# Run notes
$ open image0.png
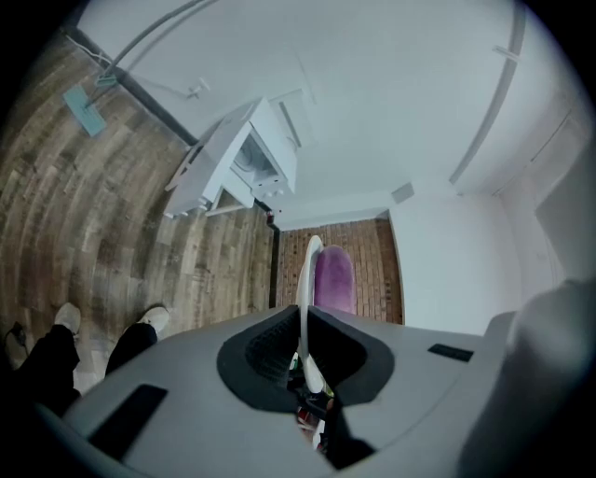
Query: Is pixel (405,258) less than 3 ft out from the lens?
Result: no
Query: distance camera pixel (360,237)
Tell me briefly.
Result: 4.8 ft.
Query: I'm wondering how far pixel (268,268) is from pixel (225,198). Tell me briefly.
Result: Estimated: 3.2 ft.
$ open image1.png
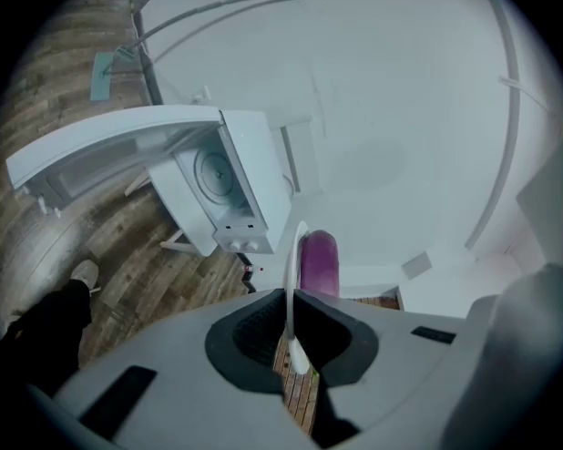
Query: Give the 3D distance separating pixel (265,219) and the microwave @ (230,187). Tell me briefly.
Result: Just about 0.9 ft.
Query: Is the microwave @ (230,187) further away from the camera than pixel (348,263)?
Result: no
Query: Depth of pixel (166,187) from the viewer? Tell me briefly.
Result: It's 1.2 ft away.
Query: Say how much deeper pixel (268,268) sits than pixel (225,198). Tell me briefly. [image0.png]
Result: Around 1.9 ft deeper.
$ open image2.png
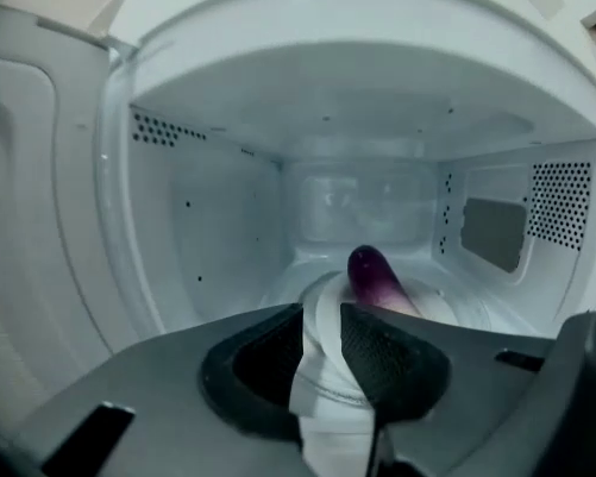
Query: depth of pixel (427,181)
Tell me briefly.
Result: Somewhere near 0.8 ft.
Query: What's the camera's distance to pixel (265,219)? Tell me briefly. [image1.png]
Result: About 1.4 ft from the camera.
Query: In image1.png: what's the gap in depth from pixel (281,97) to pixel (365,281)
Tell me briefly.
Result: Pixel (365,281) sits 1.6 ft further back.
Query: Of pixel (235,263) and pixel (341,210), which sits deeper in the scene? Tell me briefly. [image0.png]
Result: I'd go with pixel (341,210).
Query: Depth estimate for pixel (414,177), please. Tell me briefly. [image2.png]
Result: It's about 0.8 ft away.
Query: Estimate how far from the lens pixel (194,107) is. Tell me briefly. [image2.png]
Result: It's roughly 0.3 ft from the lens.
